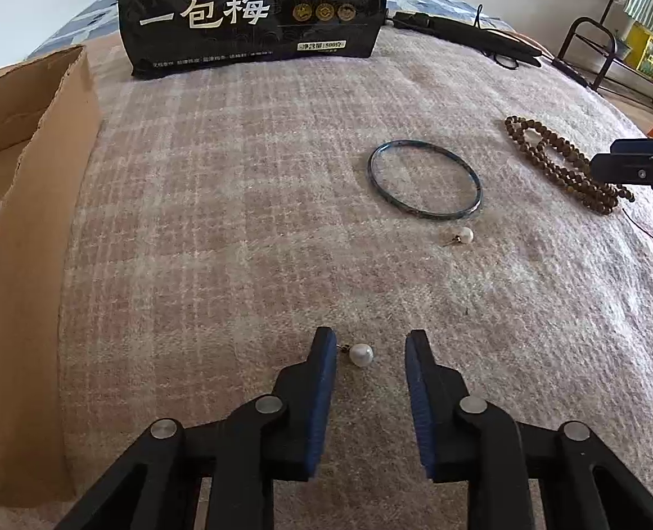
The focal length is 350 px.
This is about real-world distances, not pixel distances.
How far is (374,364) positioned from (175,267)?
9.5cm

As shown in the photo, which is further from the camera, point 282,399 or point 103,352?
point 103,352

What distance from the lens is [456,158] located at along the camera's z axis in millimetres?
206

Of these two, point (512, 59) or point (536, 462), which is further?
point (512, 59)

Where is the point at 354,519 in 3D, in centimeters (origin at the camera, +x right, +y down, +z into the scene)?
(0.6, 8.8, 9.6)

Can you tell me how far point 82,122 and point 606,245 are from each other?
34.9cm

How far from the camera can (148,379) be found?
11.8 cm

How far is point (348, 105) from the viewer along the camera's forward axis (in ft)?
0.75

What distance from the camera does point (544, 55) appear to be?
39.4 cm

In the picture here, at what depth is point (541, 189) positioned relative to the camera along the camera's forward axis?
200mm

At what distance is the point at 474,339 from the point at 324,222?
0.289 feet

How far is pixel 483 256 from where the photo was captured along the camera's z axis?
16.3cm

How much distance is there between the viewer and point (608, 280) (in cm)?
16.3

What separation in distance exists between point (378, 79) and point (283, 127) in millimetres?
112

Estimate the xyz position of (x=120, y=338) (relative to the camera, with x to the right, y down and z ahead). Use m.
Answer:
(-0.088, 0.031, 0.125)

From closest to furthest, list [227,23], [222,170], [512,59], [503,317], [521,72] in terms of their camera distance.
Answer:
[503,317] → [222,170] → [227,23] → [521,72] → [512,59]

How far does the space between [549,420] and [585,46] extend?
95.30 inches

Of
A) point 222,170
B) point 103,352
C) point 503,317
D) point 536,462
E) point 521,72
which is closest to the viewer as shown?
point 536,462

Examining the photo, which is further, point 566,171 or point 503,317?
point 566,171

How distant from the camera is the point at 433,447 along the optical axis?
66mm

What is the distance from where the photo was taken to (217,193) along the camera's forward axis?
17.3 cm

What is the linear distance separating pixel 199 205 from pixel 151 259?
38 millimetres

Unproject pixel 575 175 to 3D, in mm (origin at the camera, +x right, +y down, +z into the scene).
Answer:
(184, -66, 204)
